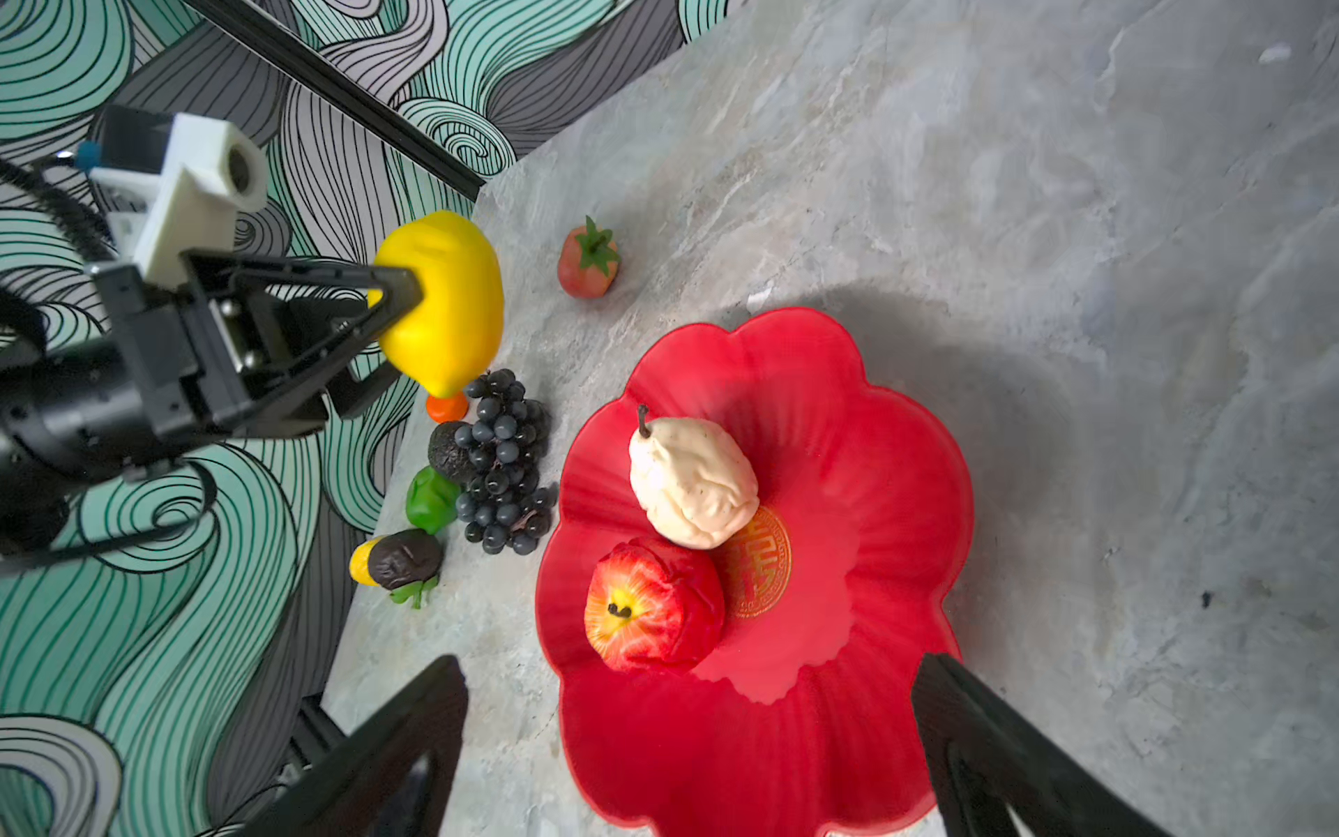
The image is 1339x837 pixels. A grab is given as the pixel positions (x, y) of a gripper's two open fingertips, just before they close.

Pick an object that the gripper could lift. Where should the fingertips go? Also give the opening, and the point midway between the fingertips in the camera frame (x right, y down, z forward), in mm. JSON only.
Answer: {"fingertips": [[573, 310], [614, 228]], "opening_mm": 82, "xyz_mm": [-83, -128, 443]}

